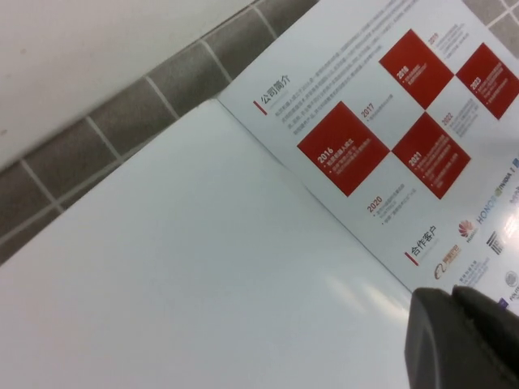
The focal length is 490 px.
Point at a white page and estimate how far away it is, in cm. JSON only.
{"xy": [179, 268], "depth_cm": 30.2}
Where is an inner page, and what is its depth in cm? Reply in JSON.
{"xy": [389, 138], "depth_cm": 38.3}
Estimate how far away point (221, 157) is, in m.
0.331
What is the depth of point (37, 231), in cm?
33.8
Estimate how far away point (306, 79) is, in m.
0.380
